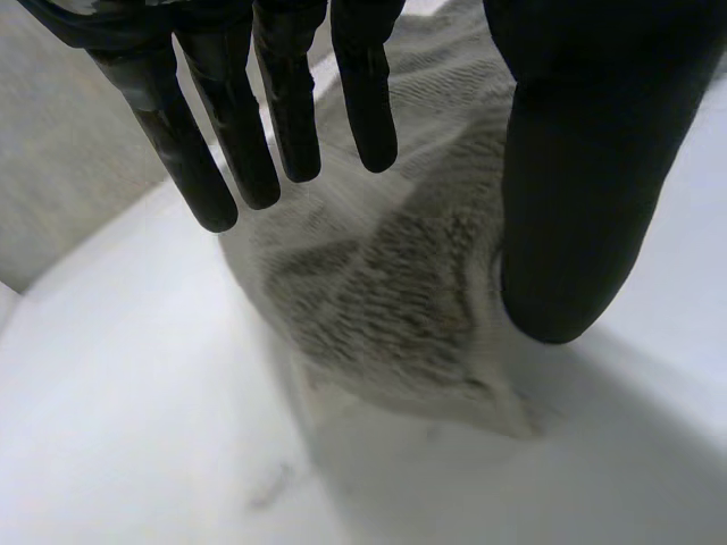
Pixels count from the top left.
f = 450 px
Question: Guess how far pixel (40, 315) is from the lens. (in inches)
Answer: 18.3 in

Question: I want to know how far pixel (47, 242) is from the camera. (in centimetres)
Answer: 58.8 cm

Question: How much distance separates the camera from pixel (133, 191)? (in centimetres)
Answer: 60.8 cm

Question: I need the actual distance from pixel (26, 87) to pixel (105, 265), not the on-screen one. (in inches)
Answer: 9.7 in

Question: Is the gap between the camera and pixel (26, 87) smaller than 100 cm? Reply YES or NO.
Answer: YES

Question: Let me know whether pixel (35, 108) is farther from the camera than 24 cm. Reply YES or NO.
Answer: YES

